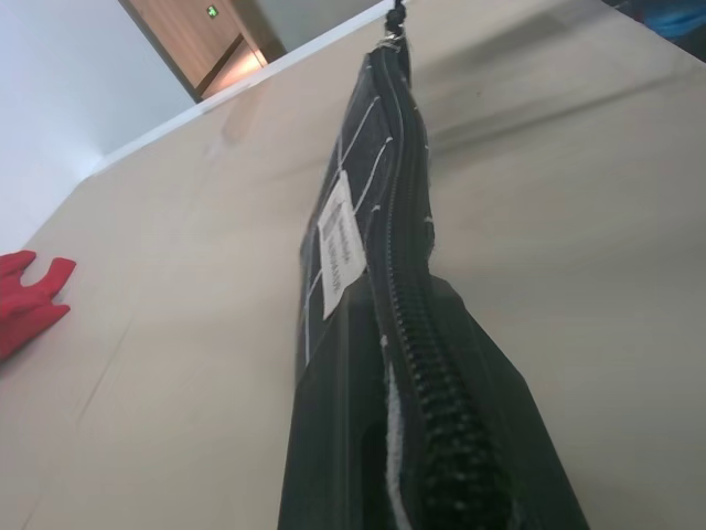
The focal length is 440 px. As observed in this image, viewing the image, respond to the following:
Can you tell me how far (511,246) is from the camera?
0.640ft

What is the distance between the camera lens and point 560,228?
0.19 m

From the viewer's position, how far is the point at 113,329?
337 mm

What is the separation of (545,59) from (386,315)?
308mm

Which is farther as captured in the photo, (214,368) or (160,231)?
(160,231)

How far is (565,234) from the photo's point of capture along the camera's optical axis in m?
0.18

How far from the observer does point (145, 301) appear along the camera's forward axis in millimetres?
341

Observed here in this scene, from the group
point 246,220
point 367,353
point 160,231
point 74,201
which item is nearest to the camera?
point 367,353

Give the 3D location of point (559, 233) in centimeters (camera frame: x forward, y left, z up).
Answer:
(18.7, -8.9, 1.2)

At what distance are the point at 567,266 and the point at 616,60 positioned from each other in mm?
168

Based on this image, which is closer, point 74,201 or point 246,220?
point 246,220

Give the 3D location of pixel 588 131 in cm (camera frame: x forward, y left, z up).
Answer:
(22.6, -12.3, 6.7)

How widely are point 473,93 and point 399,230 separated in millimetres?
274

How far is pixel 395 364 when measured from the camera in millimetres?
62

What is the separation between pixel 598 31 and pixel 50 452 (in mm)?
448

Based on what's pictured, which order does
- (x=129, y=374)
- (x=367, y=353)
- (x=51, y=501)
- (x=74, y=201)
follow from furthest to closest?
(x=74, y=201)
(x=129, y=374)
(x=51, y=501)
(x=367, y=353)

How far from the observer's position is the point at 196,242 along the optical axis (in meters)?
0.37

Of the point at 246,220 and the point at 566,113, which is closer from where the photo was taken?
the point at 566,113

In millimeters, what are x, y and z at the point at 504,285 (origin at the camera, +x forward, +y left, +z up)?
(182, -64, -10)

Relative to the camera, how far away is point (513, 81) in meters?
0.30

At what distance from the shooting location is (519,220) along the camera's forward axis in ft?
0.67

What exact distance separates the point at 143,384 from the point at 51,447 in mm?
72

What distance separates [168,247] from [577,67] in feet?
1.15
